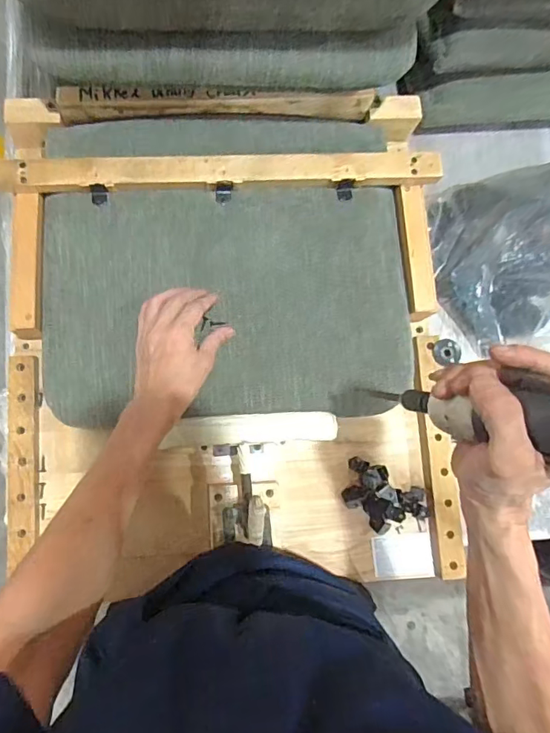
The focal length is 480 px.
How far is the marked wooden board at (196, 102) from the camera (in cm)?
60.9
